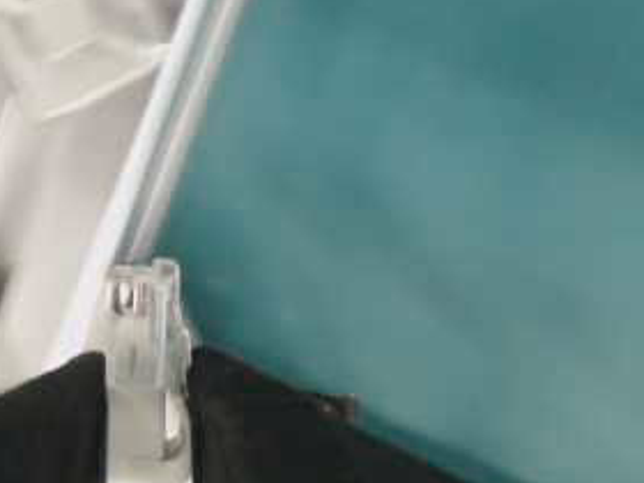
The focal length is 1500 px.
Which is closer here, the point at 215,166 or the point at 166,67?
the point at 166,67

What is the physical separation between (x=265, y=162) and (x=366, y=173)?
0.59 inches

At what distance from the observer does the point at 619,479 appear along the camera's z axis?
21.7 cm

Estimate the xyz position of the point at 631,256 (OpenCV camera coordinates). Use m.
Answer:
(0.043, 0.002, 0.214)

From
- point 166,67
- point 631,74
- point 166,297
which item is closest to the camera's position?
point 166,297

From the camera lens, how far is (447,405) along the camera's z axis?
0.221 meters

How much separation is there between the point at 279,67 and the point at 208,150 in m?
0.016

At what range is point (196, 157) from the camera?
22.3cm

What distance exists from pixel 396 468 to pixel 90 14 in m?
0.098

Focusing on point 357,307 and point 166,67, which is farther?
point 357,307

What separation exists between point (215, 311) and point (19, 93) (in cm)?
4.9

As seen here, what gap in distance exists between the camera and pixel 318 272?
22.2cm

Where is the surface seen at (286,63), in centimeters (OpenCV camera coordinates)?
(-0.5, -2.6, 22.0)

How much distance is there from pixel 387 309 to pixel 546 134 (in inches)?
1.31

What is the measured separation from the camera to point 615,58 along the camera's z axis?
0.212 metres

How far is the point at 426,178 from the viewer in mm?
218

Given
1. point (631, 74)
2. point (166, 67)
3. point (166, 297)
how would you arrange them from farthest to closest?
point (631, 74) → point (166, 67) → point (166, 297)

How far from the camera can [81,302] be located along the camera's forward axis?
197 mm

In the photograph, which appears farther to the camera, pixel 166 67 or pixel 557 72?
pixel 557 72

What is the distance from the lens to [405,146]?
8.60 inches

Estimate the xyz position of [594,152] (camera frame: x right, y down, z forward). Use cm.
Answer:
(3.8, -1.2, 21.4)

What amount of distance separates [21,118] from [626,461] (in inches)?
3.85

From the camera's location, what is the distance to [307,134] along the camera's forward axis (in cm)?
22.1
